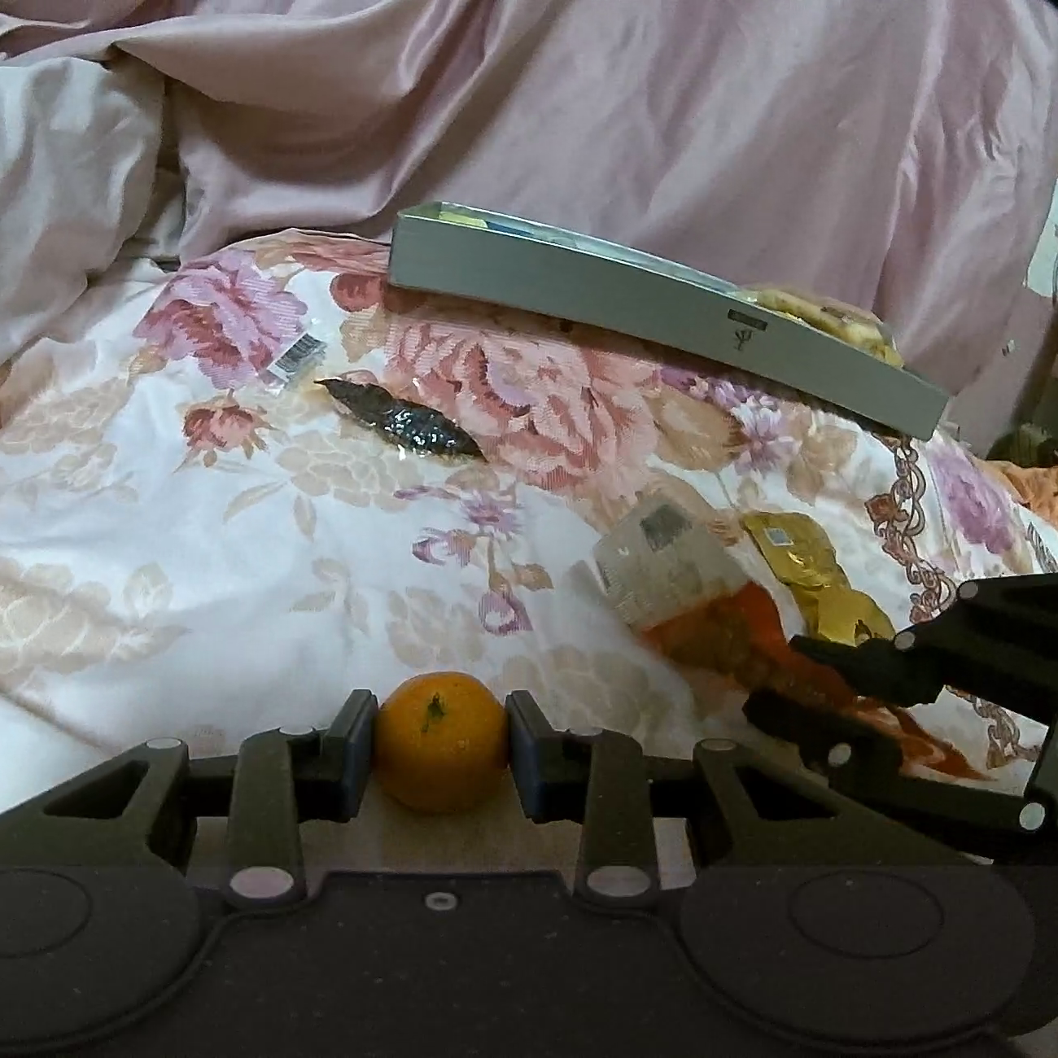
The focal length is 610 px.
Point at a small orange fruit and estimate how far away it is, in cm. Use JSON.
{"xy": [441, 729], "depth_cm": 12.7}
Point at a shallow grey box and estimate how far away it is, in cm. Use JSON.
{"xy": [513, 262], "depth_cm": 26.0}
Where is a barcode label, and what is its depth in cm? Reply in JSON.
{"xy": [305, 351], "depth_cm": 30.3}
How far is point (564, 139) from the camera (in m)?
0.488
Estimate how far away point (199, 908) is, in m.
0.052
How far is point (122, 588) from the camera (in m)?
0.178
